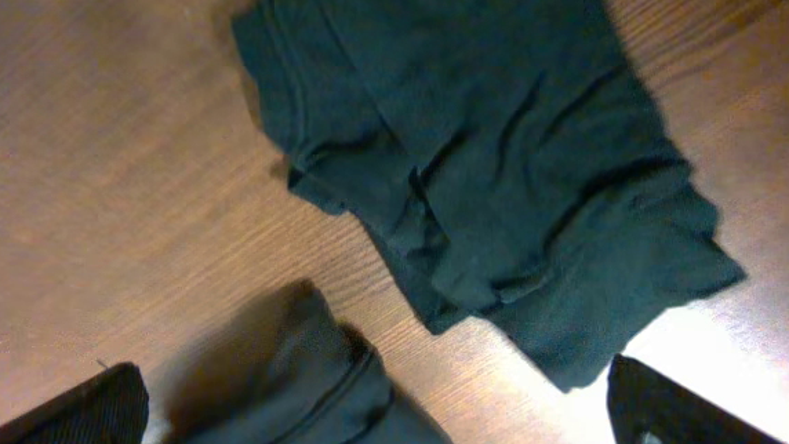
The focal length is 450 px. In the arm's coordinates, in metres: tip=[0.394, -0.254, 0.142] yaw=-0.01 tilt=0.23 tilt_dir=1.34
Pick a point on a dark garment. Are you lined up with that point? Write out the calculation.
Dark garment: at (462, 115)
Spot straight below the gripper: (345, 232)
Error right in the picture ≈ 0.056 m
Error up in the picture ≈ 0.062 m
Picture right, in the arm's axes = (cos(yaw), sin(yaw)) = (cos(-0.01), sin(-0.01)) = (1.000, -0.010)
Picture up, in the arm's axes = (-sin(yaw), cos(yaw)) = (0.010, 1.000)
Move = error right · picture right + error up · picture up = 0.056 · (1.000, -0.010) + 0.062 · (0.010, 1.000) = (0.057, 0.061) m
Target = tip + move = (0.394, -0.254) + (0.057, 0.061) = (0.451, -0.193) m
Distance to move = √(0.057² + 0.061²) = 0.083 m
Lined up (within 0.02 m)? 0.083 ≥ 0.02, so no
